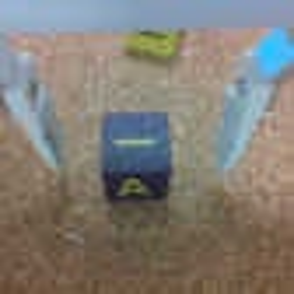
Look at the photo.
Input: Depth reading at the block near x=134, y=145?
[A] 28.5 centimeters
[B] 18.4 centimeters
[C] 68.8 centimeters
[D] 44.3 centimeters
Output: B
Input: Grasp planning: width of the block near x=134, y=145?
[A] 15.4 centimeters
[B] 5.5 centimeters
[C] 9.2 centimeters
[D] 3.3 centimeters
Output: D
